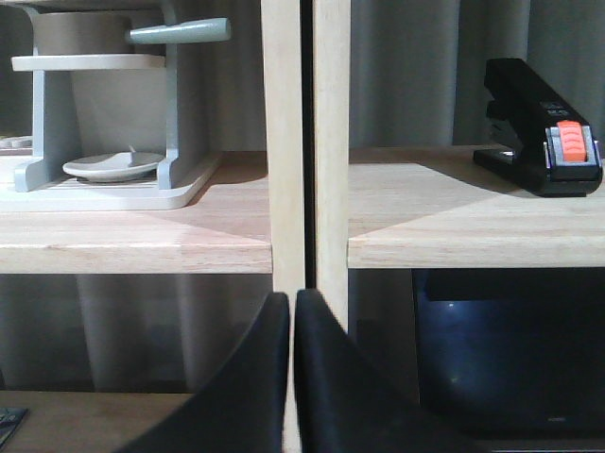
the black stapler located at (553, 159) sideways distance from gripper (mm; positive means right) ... 190
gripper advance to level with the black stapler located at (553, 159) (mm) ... 216
